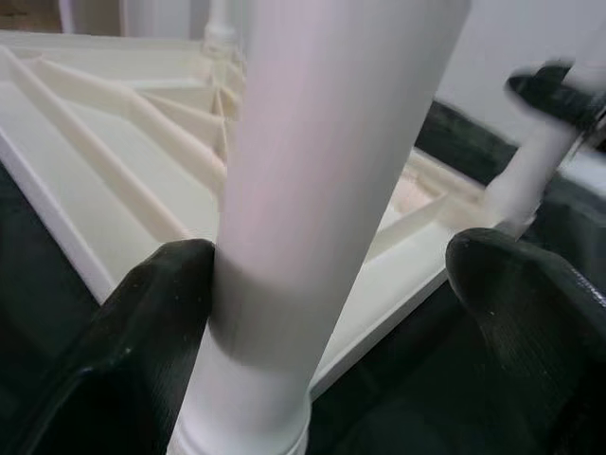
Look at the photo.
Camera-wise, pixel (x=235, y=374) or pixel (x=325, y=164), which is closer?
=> Pixel (x=325, y=164).
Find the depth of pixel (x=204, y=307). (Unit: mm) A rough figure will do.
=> 84 mm.
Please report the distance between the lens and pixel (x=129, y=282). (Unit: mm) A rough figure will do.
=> 69 mm.
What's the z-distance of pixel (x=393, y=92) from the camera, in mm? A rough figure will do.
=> 65 mm.
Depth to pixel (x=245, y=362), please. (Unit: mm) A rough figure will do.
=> 93 mm.
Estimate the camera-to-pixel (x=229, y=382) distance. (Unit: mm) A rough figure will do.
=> 98 mm.
